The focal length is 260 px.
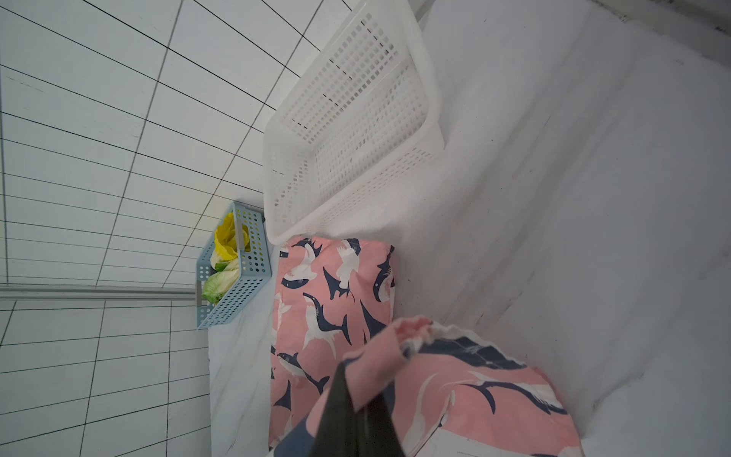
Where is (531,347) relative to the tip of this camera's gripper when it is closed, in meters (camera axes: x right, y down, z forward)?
(0.173, 0.060, 0.161)

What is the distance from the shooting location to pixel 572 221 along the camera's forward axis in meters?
0.251

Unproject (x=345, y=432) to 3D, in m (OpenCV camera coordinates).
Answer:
(-0.003, 0.046, 0.062)

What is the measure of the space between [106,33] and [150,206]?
0.347 meters

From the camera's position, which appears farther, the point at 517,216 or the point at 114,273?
the point at 114,273

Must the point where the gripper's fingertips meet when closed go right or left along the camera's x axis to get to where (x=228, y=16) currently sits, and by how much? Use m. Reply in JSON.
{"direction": "left", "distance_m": 0.200}

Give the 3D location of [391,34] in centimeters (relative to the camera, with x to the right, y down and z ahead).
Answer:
(5.3, -29.1, 41.3)

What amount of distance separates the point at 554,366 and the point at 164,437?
92.8 centimetres

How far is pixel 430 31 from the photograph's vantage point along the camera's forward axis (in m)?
0.419

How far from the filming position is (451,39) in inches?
15.23

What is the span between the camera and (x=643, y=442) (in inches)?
7.83

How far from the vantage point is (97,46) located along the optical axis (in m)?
0.368

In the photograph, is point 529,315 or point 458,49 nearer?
point 529,315

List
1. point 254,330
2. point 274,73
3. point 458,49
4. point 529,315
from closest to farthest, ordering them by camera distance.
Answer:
point 529,315 < point 458,49 < point 274,73 < point 254,330

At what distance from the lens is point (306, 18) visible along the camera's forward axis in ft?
1.374

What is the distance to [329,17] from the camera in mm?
428

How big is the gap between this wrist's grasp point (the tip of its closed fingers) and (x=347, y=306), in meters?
0.319

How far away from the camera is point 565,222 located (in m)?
0.255

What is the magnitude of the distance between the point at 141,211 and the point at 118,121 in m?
0.225

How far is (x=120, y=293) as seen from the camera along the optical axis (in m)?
0.777

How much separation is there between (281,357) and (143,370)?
536 mm

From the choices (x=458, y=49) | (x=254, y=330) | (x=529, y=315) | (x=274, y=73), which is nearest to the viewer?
(x=529, y=315)

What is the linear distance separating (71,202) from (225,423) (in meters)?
0.589

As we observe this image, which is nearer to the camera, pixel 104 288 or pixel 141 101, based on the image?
pixel 141 101

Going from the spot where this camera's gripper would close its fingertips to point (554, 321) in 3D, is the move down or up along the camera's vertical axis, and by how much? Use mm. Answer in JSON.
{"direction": "down", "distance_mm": 34}

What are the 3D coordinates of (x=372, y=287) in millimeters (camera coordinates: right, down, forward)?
(20, 79, 370)

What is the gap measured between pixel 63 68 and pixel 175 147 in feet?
0.556
